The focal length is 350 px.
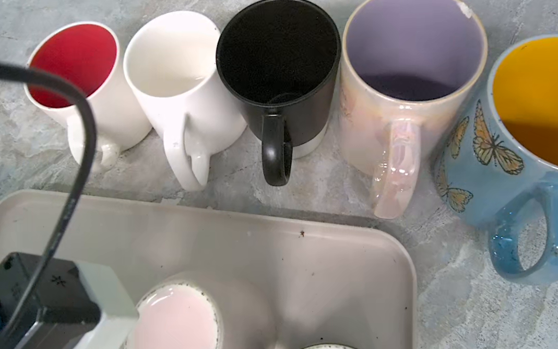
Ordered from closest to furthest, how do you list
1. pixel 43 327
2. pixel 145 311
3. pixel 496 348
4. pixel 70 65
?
pixel 43 327
pixel 145 311
pixel 496 348
pixel 70 65

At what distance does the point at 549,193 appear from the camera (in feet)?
0.619

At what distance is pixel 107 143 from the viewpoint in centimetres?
32.5

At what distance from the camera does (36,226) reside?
0.330 meters

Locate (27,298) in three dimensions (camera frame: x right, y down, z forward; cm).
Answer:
(-8.7, 4.0, 12.1)

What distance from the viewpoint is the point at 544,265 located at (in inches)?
7.51

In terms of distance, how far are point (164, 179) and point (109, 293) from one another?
20.3 cm

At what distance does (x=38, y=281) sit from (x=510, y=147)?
226 millimetres

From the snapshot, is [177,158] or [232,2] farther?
[232,2]

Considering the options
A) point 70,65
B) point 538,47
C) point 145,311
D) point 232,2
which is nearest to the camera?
point 145,311

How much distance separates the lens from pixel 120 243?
12.34 inches

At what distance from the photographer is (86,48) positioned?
1.045 feet

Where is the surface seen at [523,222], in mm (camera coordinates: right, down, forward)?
(167, 30, 241)

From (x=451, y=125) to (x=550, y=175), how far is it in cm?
7.9

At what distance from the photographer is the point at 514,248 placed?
0.250 m

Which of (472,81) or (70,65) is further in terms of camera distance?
(70,65)

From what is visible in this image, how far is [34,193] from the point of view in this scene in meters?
0.331

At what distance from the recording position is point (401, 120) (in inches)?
8.34

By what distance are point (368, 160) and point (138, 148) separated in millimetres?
223

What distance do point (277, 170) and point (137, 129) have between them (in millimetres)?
164

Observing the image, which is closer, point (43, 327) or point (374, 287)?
point (43, 327)

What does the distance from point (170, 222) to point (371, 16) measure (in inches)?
8.87

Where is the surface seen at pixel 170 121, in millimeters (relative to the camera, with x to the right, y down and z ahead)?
(-82, -38, 268)
